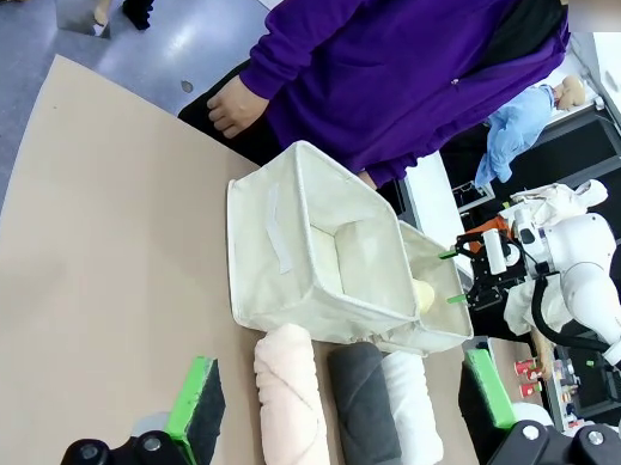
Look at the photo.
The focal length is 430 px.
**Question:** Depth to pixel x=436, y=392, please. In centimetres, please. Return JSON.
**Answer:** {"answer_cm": 92.2}

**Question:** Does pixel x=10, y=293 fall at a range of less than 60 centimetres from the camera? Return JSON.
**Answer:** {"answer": true}

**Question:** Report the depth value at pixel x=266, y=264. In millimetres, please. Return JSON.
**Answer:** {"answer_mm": 529}

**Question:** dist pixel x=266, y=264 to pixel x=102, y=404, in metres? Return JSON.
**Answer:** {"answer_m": 0.259}

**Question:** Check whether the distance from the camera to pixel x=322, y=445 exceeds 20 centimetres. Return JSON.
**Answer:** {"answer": true}

